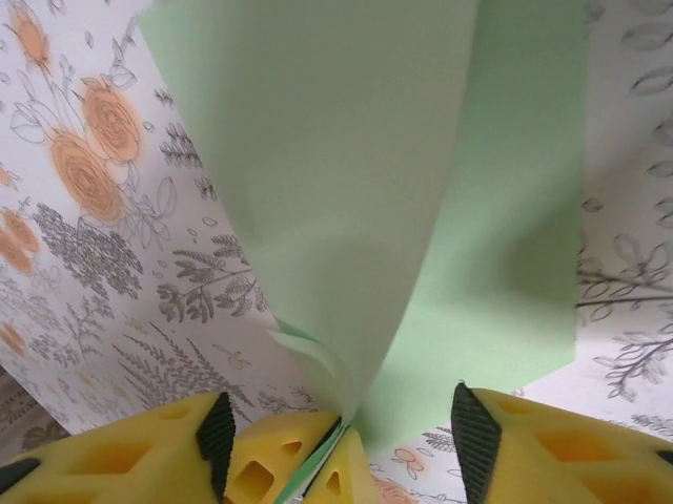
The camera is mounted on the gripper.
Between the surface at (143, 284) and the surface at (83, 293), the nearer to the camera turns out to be the surface at (143, 284).
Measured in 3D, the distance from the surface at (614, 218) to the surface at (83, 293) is 267 millimetres.
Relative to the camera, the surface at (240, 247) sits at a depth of 146 millimetres.
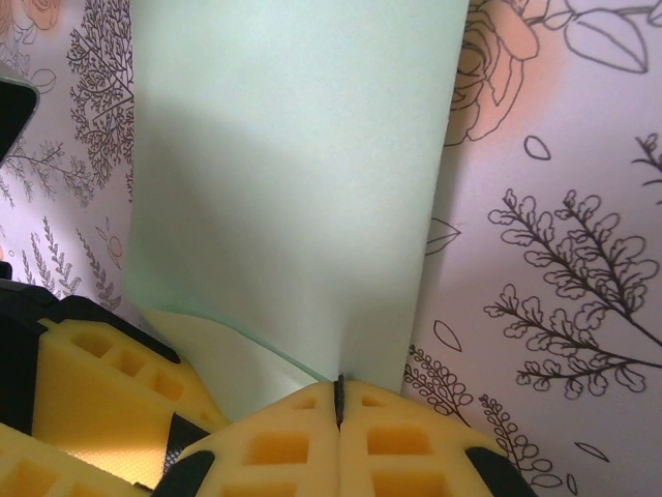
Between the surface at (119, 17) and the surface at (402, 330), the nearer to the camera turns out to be the surface at (402, 330).
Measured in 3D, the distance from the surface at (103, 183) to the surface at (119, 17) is 53 millimetres.
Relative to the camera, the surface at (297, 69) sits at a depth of 83 millimetres.
